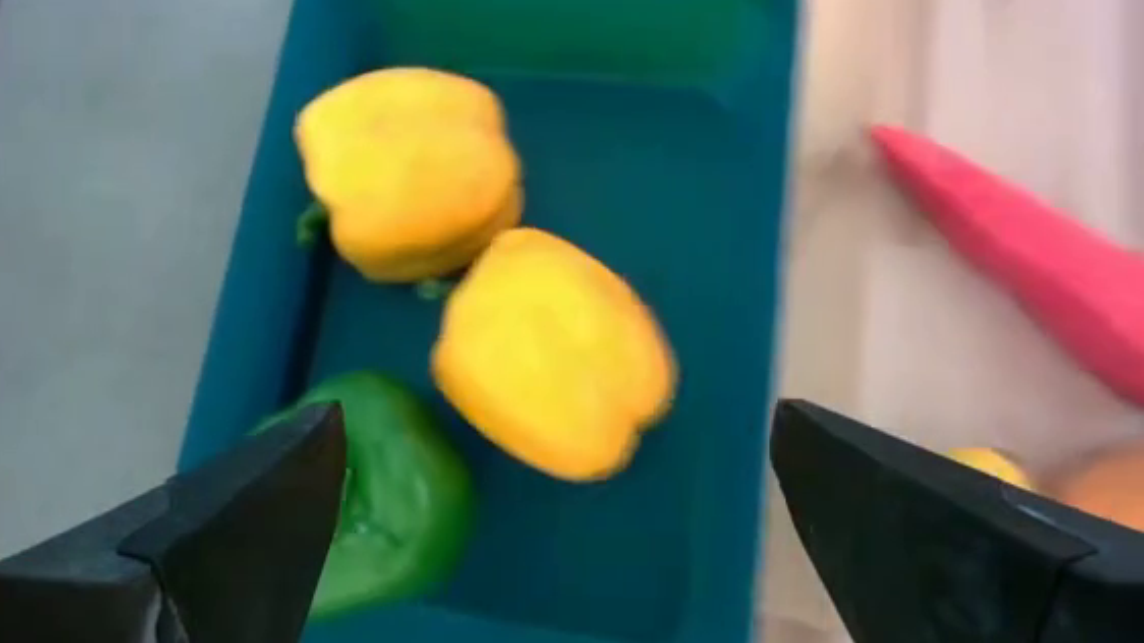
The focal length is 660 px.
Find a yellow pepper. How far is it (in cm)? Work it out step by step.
Location: (554, 365)
Edges: (456, 286), (648, 426)
Size in pixels = sqrt((648 - 456)^2 + (426 - 286)^2) = 238 px
Real size: about 7.6 cm
Depth = focal length * real size / size in pixels = 660 * 7.6 / 238 = 21.1 cm
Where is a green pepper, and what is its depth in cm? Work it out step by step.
Location: (408, 493)
Edges: (339, 378), (404, 596)
Size in pixels = sqrt((404 - 339)^2 + (596 - 378)^2) = 227 px
Real size: about 6.9 cm
Depth = focal length * real size / size in pixels = 660 * 6.9 / 227 = 20.1 cm
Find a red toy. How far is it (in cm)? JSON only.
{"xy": [1069, 273], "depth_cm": 22.8}
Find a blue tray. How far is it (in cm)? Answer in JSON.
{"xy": [630, 49], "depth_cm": 28.0}
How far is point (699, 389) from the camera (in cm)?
26.1
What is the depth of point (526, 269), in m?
0.206
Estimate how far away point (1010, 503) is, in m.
0.069
